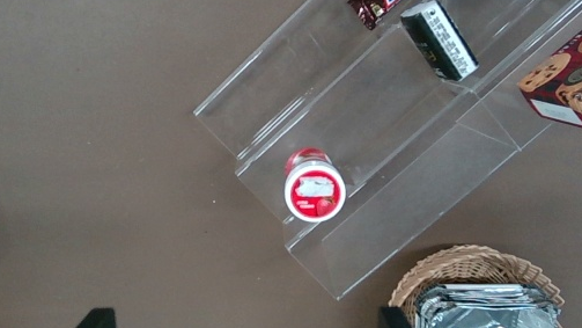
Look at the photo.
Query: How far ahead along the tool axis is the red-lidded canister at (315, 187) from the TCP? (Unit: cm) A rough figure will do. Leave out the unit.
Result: 24
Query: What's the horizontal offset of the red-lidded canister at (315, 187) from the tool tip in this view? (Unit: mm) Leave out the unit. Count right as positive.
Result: +42
